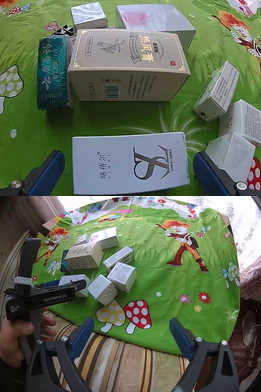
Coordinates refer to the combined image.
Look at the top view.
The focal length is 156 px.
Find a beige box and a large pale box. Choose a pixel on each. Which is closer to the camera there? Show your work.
Beige box: at (128, 63), depth: about 11.5 cm
Large pale box: at (156, 23), depth: about 16.4 cm
Compare the depths: 11.5 < 16.4
Closer to the camera: beige box
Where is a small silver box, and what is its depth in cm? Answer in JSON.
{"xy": [88, 16], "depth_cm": 16.1}
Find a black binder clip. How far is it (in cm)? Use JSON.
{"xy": [63, 29], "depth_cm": 16.8}
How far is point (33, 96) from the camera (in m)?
0.15
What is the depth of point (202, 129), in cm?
15.6
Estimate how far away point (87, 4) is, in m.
0.17
